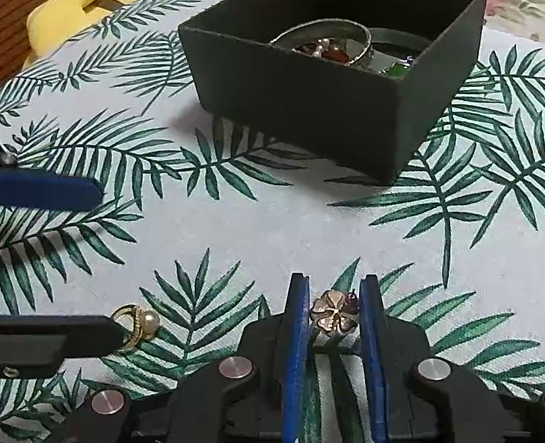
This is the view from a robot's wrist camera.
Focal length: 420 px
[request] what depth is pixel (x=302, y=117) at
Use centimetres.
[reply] 18.6 centimetres
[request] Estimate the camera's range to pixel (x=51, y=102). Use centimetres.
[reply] 29.2 centimetres
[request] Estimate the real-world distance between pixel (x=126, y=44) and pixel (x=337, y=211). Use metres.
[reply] 0.273 metres
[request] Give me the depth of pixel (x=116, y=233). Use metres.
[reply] 0.190 metres
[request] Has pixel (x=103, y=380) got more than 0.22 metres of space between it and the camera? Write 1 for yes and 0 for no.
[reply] 0
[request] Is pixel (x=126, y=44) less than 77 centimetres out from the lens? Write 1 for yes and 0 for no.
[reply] 1
